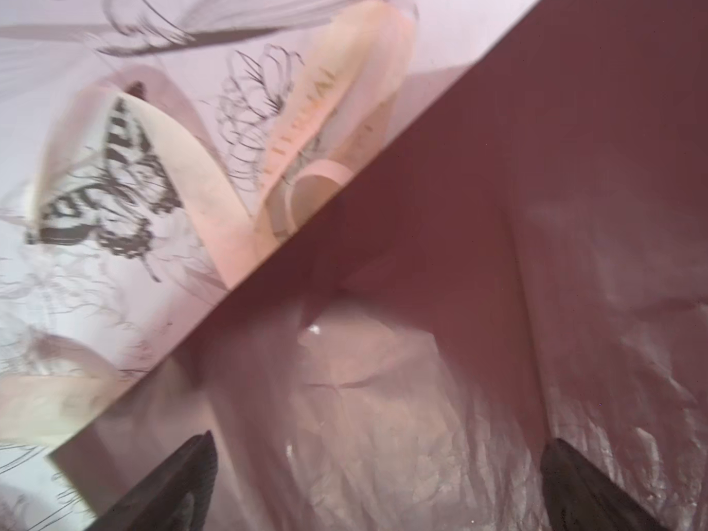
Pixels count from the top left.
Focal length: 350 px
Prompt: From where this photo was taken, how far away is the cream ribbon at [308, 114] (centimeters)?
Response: 17.1

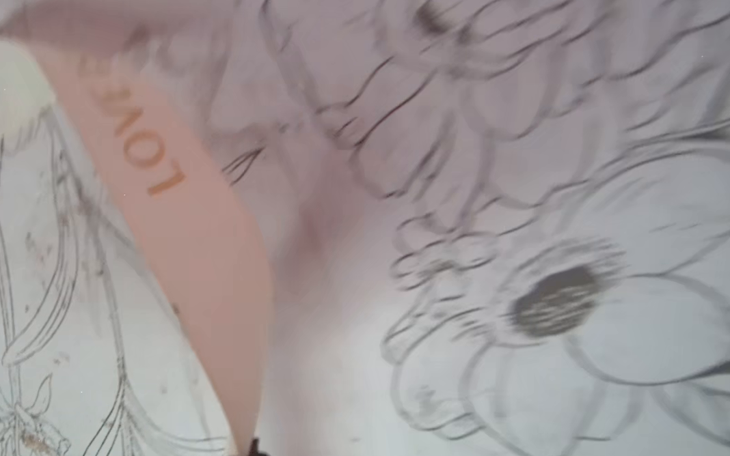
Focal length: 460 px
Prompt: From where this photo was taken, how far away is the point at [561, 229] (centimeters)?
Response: 13.6

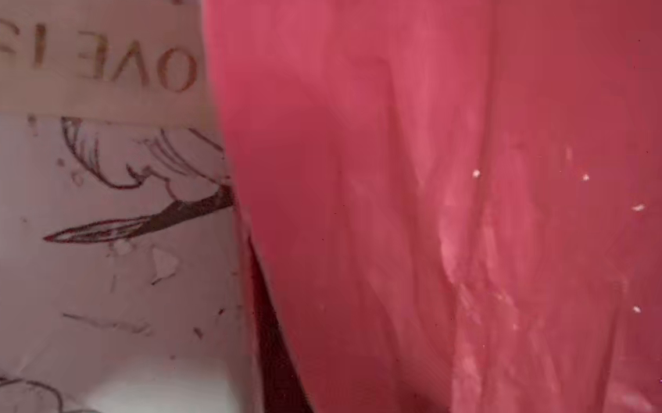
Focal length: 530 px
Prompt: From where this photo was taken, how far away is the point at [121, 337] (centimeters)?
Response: 11.3

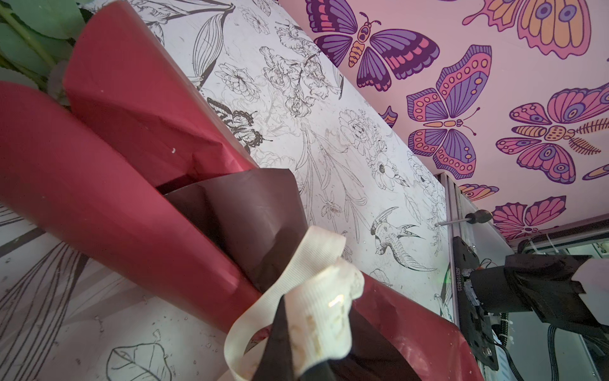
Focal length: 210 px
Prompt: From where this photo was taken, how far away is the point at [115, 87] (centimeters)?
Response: 11.0

